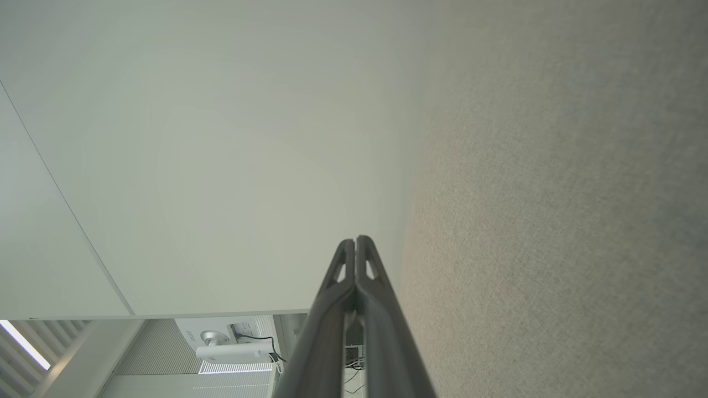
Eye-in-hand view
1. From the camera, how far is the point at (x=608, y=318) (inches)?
4.9 inches
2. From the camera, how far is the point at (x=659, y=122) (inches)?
3.9 inches
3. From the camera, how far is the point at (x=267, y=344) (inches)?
50.0 inches
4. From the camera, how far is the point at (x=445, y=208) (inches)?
11.5 inches
